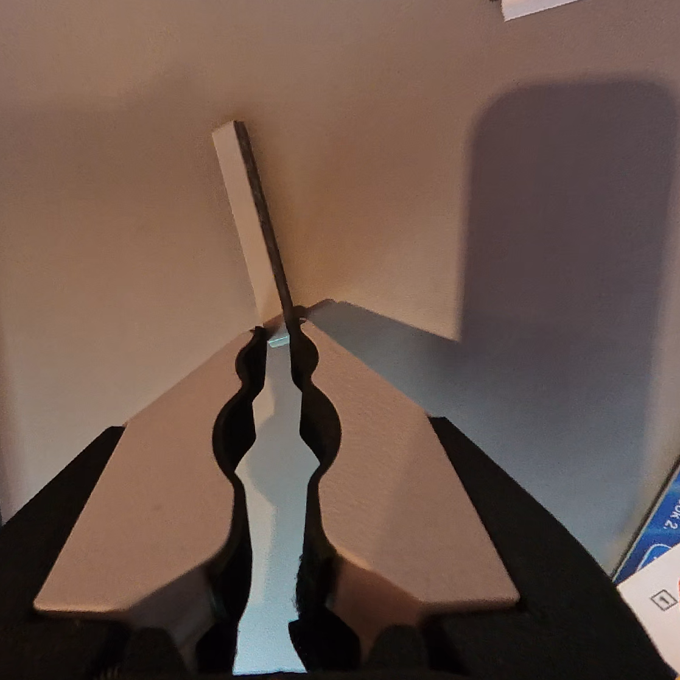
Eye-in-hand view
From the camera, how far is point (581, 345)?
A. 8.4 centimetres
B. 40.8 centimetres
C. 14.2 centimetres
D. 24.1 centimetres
C
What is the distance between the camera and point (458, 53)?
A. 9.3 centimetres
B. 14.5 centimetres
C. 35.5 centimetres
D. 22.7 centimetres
B
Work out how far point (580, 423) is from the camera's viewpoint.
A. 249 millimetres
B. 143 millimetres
B
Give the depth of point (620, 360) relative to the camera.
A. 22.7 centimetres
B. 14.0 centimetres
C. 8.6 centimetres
B
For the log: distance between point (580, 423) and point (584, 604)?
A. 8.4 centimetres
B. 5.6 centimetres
A
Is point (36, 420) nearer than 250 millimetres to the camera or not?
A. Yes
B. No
A
